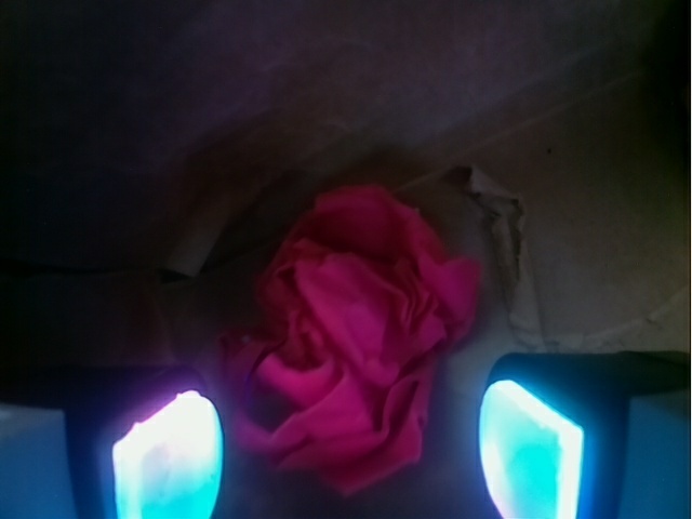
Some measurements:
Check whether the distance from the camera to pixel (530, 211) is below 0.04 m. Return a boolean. False
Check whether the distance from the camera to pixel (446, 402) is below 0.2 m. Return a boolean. True
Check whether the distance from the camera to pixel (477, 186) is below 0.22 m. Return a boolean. True
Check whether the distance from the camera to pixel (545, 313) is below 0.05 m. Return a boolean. False
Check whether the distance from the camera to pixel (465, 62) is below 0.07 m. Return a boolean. False
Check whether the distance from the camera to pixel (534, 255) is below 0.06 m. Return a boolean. False
